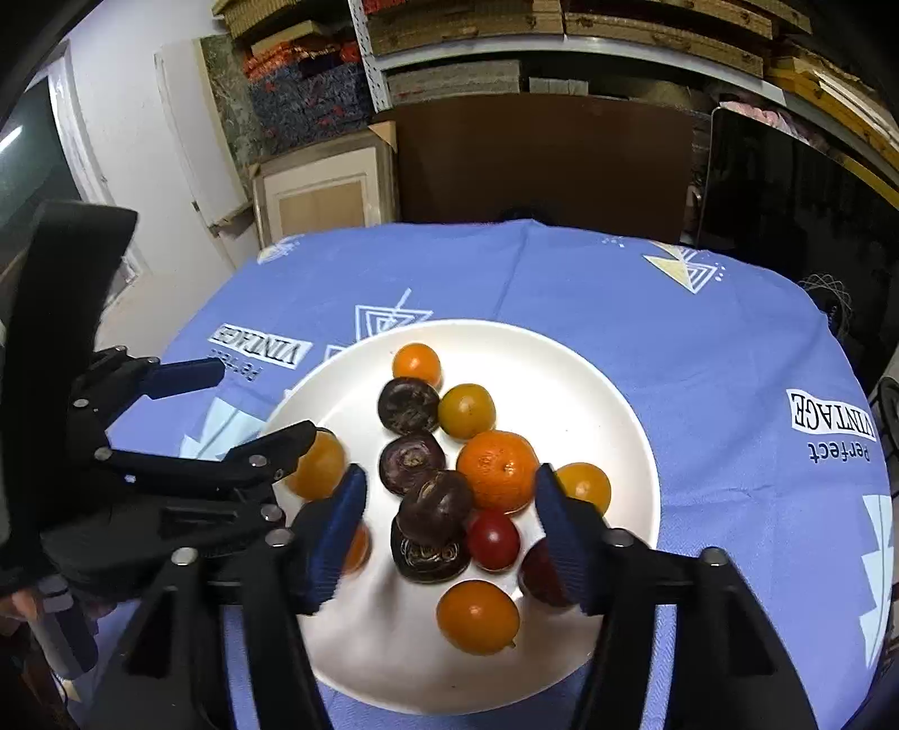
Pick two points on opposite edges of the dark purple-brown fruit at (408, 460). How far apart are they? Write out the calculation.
True size ≈ 4.0 cm
Edge pixels: (381, 479), (437, 442)
Size in pixels = √((437 − 381)² + (479 − 442)²) = 67 px
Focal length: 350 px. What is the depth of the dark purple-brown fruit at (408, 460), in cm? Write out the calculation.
Depth = focal length × true size / size in pixels = 350 × 4.0 / 67 = 20.9 cm
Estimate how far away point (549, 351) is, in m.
0.231
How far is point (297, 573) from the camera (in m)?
0.067
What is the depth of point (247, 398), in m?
0.289
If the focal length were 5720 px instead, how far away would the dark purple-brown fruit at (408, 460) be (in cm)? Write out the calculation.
Depth = focal length × true size / size in pixels = 5720 × 4.0 / 67 = 341.5 cm
